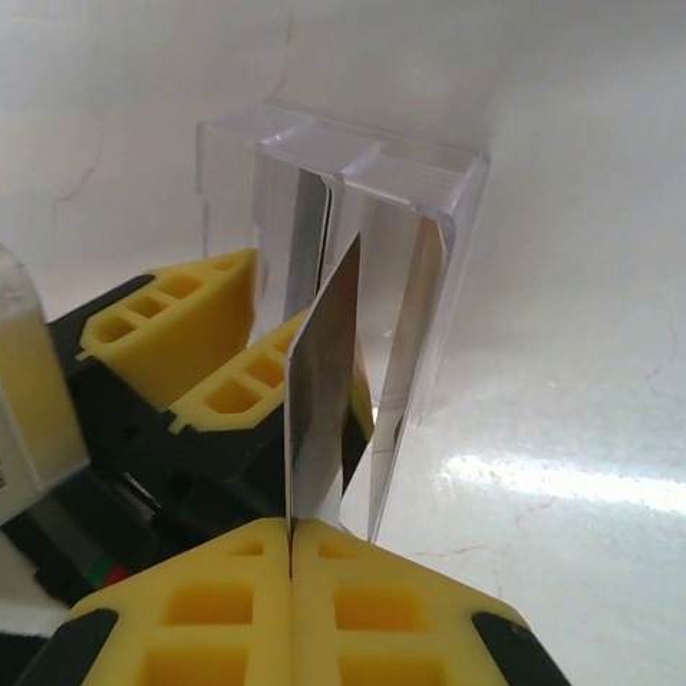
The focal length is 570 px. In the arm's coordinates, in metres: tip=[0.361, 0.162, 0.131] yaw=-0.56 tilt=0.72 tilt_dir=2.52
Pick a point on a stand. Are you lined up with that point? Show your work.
Stand: pixel (403, 188)
Where the gripper would land, going straight down: (540, 336)
Error right in the picture ≈ -0.044 m
Error up in the picture ≈ 0.041 m
Picture right, in the arm's axes = (cos(yaw), sin(yaw)) = (cos(-0.56), sin(-0.56)) = (0.847, -0.531)
Picture up, in the arm's axes = (-sin(yaw), cos(yaw)) = (0.531, 0.847)
Move = error right * picture right + error up * picture up = -0.044 * (0.847, -0.531) + 0.041 * (0.531, 0.847) = (-0.015, 0.058) m
New position = tip + move = (0.361, 0.162) + (-0.015, 0.058) = (0.346, 0.220) m
Length of the move = sqrt((-0.015)^2 + 0.058^2) = 0.060 m
Lined up (within 0.02 m)? 0.060 >= 0.02, so no
